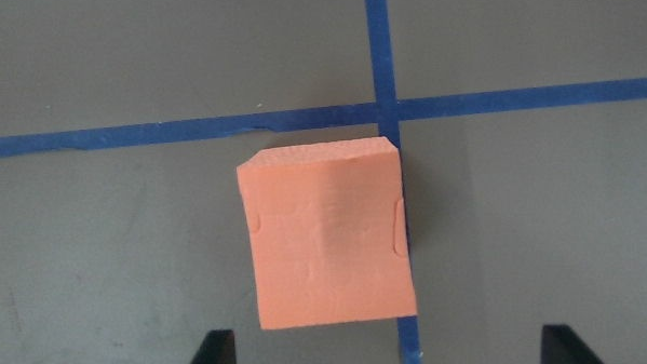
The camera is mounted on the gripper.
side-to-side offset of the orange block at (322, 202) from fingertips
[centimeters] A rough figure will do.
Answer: 2 left
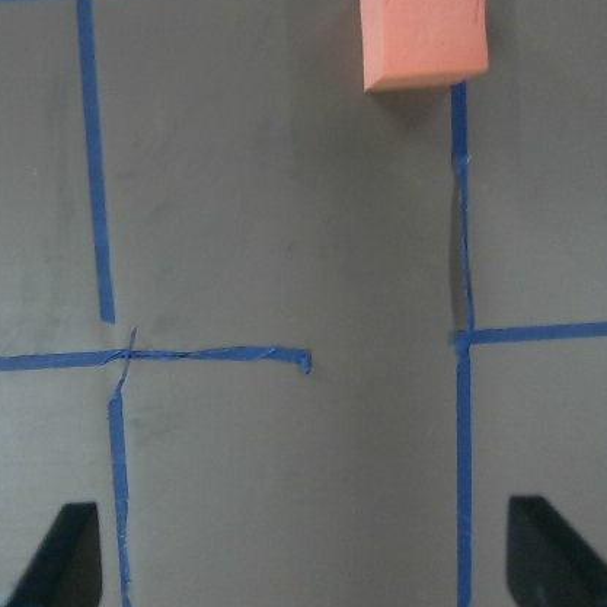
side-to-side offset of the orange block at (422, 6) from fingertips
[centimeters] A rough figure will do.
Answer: 8 right
